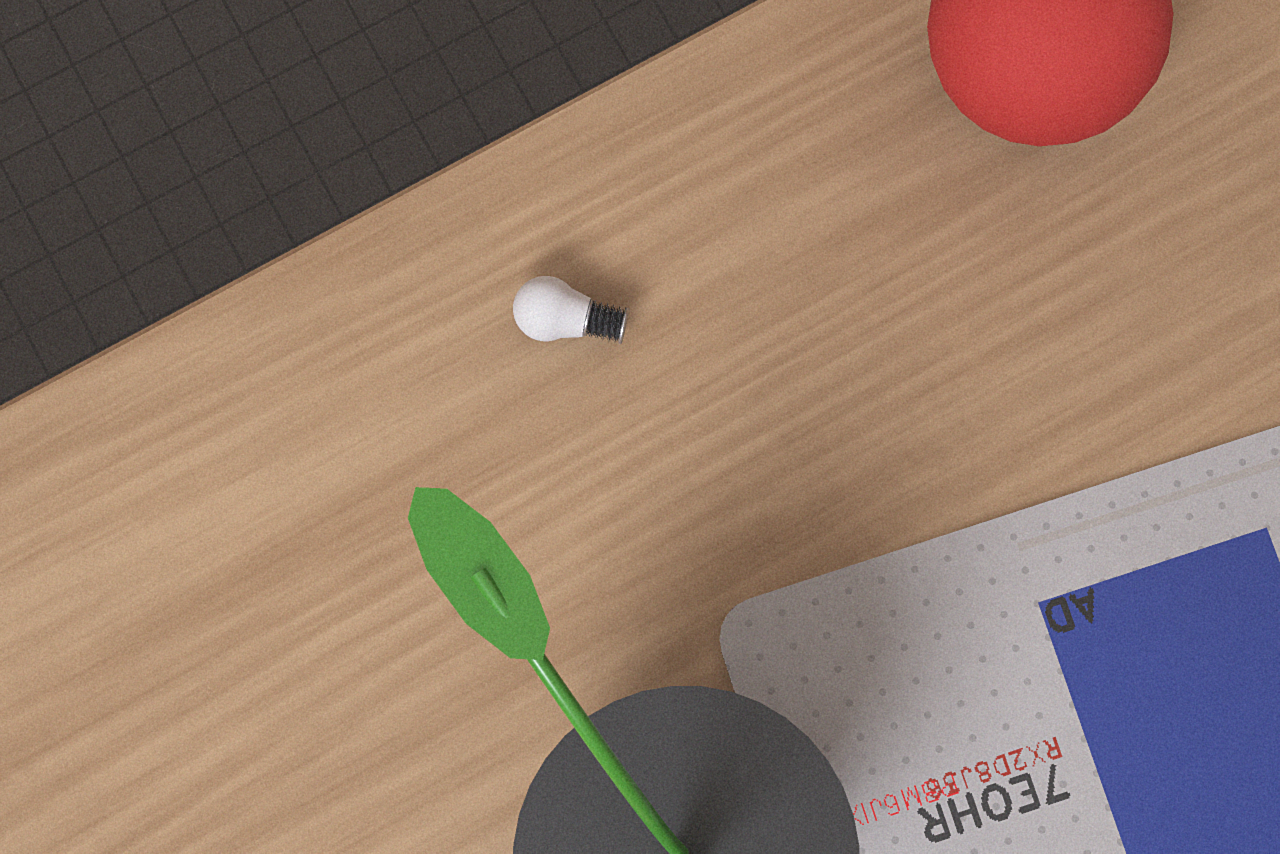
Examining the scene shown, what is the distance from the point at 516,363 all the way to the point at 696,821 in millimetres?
164

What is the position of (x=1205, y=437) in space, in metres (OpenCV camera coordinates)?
(0.173, 0.003, 0.571)

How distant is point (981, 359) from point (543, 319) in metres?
0.135

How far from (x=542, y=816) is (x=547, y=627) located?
9.1 centimetres

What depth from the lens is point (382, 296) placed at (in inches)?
22.69

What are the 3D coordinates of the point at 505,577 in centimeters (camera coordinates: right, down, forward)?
(-2.9, 3.3, 40.7)

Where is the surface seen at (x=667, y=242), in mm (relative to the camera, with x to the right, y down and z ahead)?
(9, -57, 579)

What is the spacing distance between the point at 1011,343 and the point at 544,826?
0.213 metres

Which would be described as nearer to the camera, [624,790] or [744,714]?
[624,790]

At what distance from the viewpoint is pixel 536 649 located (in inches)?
15.87

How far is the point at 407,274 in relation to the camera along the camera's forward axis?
0.577 meters

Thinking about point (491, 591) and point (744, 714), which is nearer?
point (491, 591)

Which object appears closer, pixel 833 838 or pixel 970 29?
pixel 833 838

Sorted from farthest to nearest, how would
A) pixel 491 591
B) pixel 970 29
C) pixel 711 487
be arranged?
pixel 711 487, pixel 970 29, pixel 491 591

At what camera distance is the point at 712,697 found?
0.480 meters

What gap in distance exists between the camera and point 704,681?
0.561m

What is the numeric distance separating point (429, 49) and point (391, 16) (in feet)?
0.129

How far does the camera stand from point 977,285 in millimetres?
578

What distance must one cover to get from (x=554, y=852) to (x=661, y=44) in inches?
40.75

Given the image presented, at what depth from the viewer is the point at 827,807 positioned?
0.476 metres

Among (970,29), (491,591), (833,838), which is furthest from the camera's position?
(970,29)

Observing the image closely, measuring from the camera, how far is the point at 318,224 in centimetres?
140.8

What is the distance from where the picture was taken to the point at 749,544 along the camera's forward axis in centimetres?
56.6
